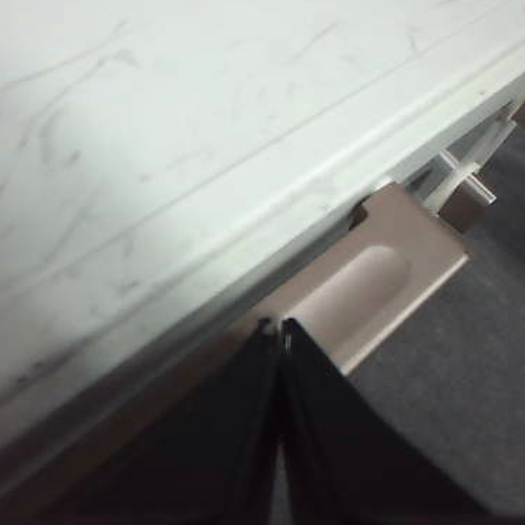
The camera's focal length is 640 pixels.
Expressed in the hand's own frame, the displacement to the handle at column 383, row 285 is 2cm to the right, 0cm up and 2cm forward.
